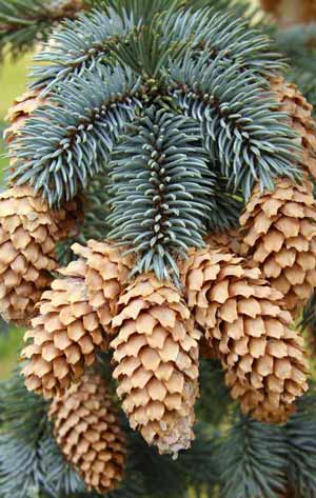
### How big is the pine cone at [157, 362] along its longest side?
7.5 centimeters.

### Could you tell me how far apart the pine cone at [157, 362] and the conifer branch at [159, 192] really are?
8.3 centimeters.

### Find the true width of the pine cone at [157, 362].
3.5 centimeters.

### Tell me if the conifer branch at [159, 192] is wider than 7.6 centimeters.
No.

